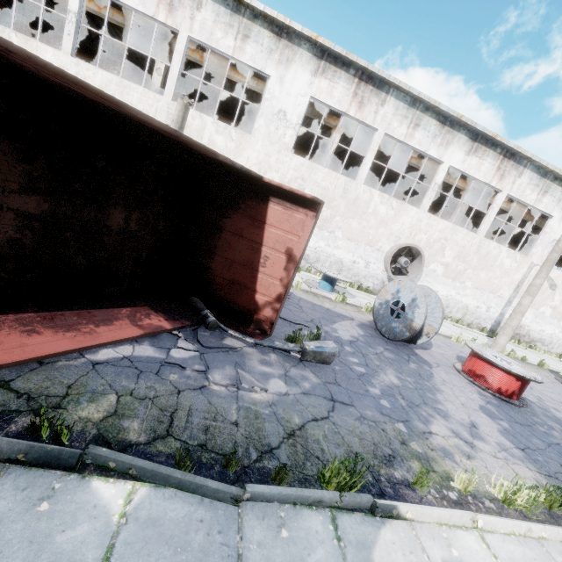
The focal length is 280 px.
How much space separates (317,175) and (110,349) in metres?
12.7

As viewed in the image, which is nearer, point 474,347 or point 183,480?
point 183,480

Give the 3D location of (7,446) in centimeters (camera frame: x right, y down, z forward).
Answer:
(-227, 137, 233)

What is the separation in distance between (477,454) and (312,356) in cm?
331

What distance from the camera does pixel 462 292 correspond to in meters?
17.4

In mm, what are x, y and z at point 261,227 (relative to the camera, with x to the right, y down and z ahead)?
(-402, -1080, 5711)

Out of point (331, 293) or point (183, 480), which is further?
point (331, 293)

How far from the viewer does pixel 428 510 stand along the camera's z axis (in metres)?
3.26

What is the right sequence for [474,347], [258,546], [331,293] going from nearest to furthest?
[258,546], [474,347], [331,293]

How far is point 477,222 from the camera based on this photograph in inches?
1399

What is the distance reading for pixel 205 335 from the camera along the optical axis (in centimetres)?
523

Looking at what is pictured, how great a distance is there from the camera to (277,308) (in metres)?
6.02

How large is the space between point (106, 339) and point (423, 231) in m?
16.2

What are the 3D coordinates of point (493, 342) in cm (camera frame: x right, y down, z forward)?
(1014, 295, 1338)

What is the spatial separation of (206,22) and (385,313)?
548 inches

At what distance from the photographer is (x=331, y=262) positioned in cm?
1566

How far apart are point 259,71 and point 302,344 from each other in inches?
506

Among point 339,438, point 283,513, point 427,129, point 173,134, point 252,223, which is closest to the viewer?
point 283,513

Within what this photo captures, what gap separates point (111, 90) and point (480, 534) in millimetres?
17178

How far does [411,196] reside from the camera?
33.9 metres

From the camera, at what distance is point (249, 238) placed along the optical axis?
5781 millimetres

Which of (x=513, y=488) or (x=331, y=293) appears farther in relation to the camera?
(x=331, y=293)

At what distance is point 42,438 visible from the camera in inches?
103
